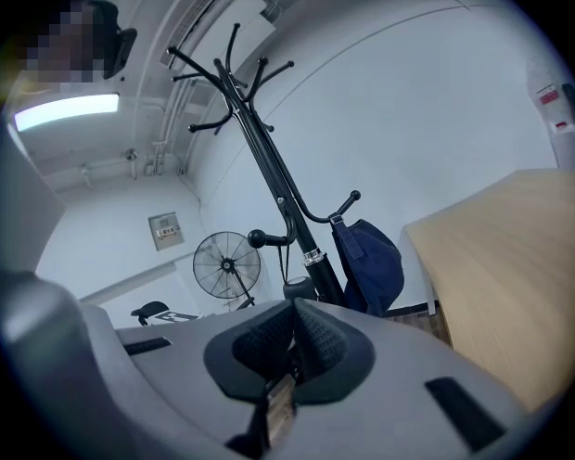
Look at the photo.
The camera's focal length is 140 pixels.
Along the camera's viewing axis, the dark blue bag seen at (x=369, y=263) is 21 centimeters out.
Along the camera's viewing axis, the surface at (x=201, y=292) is 204 centimeters out.
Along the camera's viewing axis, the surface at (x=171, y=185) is 218 centimeters out.
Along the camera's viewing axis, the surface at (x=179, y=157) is 209 centimeters out.
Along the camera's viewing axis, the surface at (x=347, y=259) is 23 centimeters out.
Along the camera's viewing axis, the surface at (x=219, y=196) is 198 centimeters out.
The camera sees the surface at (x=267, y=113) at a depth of 122 centimeters.
